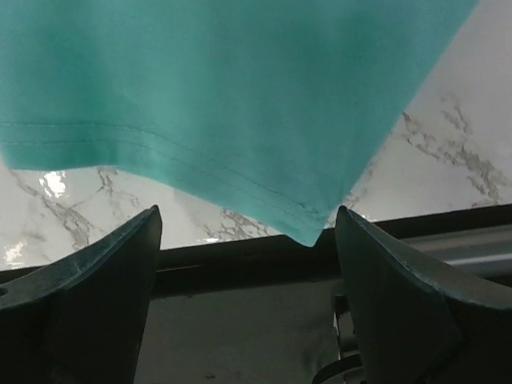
How far apart are the jaw tips and the teal fabric at column 235, row 62?

That's about 2.3 in.

